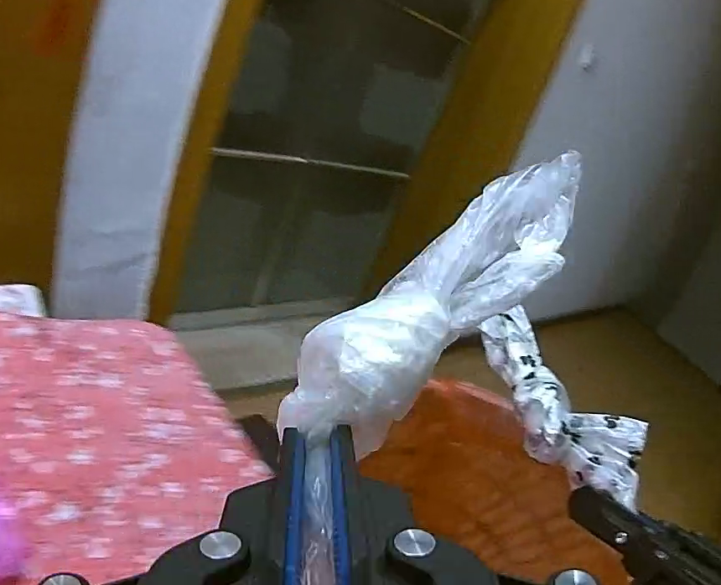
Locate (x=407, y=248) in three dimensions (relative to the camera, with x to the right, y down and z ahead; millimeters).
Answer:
(159, -150, 1762)

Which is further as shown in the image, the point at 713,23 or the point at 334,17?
the point at 713,23

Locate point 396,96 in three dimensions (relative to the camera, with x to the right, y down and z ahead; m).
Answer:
(0.117, -0.594, 1.496)

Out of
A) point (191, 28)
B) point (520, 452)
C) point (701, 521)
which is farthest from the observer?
point (701, 521)

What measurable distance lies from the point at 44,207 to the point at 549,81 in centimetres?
141.2

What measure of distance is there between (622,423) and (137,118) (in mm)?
807

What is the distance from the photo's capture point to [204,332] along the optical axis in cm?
152.2

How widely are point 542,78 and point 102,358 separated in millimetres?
1429

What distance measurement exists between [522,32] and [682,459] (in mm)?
2062

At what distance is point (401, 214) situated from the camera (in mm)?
1767

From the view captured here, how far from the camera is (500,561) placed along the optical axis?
46.0 centimetres

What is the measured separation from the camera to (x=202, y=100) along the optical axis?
0.810 m

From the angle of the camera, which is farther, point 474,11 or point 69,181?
point 474,11

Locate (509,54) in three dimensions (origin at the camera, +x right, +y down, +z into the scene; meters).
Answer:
(0.464, -0.729, 1.425)

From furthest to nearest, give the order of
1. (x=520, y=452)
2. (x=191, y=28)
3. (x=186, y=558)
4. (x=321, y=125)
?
1. (x=321, y=125)
2. (x=191, y=28)
3. (x=520, y=452)
4. (x=186, y=558)

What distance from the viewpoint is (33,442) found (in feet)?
0.791

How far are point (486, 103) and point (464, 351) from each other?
39.67 inches

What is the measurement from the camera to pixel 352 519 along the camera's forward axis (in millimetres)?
85

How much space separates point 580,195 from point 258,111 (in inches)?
55.75

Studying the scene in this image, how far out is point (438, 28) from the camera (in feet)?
4.672

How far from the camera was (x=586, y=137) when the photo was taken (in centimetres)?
178.1

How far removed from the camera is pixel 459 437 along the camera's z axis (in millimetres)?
457
